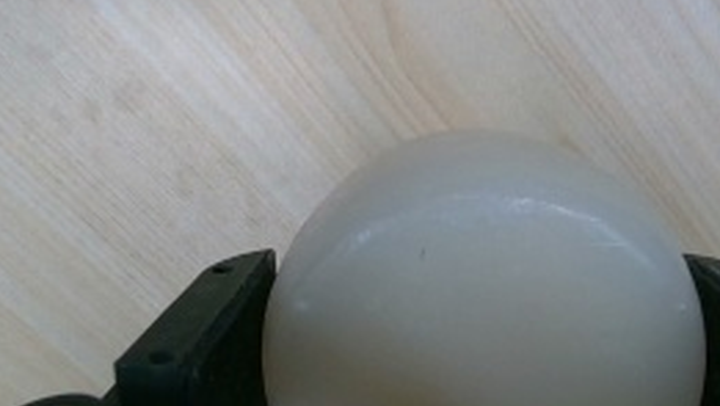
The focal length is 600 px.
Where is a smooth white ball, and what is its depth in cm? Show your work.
Pixel: (484, 343)
Endpoints: (266, 343), (702, 343)
Apparent size = 702 − 266 = 436 px
Physical size ≈ 5.8 cm
Distance = focal length × physical size / apparent size = 600 × 5.8 / 436 = 8.0 cm
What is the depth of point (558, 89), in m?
0.157
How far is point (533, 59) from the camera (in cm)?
15.4
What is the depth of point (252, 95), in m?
0.155
